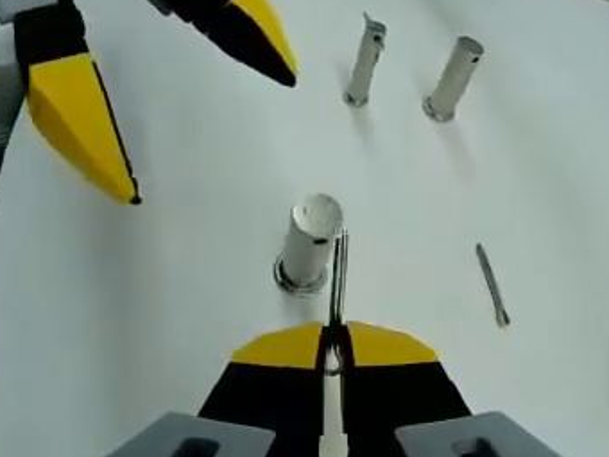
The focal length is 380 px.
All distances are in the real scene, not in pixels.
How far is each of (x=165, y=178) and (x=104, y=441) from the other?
0.152 m

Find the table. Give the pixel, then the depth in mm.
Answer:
(577, 131), 283 mm

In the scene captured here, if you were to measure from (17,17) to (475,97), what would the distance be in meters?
0.313

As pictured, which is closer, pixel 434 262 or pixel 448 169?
pixel 434 262

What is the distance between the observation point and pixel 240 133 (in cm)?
23.3

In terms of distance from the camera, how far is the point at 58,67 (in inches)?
3.37

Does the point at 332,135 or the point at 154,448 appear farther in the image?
the point at 332,135

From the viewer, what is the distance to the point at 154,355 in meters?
0.167

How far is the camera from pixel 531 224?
0.747ft

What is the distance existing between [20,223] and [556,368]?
13.04 inches

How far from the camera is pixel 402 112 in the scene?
26.0cm

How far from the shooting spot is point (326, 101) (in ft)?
0.838

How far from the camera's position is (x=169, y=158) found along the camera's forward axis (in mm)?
219

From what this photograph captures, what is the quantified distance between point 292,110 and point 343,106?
36 millimetres

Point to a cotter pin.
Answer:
[339, 280]

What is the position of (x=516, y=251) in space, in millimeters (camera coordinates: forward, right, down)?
(217, 135, 20)

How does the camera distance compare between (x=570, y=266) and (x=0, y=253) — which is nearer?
(x=0, y=253)

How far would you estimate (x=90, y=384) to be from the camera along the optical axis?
0.155 metres

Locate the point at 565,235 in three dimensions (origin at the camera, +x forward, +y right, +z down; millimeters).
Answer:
(226, 185, 14)
